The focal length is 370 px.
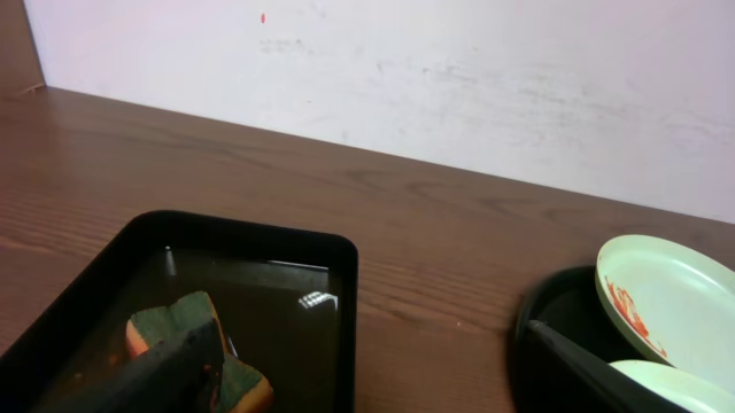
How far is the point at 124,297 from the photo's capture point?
284 millimetres

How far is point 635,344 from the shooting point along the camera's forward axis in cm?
31.4

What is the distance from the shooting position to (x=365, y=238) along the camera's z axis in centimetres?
41.1

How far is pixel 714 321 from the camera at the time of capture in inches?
14.55

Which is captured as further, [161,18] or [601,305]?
[161,18]

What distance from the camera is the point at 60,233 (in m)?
0.333

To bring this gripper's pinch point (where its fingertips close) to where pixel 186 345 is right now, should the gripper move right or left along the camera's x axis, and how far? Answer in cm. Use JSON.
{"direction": "left", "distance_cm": 3.9}

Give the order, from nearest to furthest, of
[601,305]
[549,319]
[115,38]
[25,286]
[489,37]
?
[25,286] < [549,319] < [601,305] < [489,37] < [115,38]

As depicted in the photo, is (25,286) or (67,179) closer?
(25,286)

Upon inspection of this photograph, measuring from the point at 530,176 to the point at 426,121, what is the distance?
200 mm

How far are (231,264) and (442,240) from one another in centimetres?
23.3

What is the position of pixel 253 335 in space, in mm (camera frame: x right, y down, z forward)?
(-88, 96, 278)

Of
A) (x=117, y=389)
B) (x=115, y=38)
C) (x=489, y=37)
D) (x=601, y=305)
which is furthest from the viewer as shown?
(x=115, y=38)

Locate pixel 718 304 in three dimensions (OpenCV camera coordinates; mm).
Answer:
(362, 102, 384)

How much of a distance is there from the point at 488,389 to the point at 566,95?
45.4 cm

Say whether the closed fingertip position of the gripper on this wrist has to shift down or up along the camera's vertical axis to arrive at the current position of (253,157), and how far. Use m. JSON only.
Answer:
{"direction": "up", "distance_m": 0.103}

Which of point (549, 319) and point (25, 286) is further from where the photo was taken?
point (549, 319)

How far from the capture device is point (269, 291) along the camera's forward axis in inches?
12.47

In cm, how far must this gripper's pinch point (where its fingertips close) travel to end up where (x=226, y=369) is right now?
16.2

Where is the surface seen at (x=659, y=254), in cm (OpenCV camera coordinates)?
(32.6, 5.3, 41.6)

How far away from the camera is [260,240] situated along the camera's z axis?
1.095ft

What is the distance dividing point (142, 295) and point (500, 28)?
525 mm

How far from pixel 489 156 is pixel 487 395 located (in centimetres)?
41.5

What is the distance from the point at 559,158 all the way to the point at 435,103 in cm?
22.4

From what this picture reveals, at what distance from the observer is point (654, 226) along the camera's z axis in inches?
22.47

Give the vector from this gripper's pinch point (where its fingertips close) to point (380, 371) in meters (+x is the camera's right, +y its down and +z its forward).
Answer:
(0.009, 0.088, 0.180)

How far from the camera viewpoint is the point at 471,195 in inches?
21.43
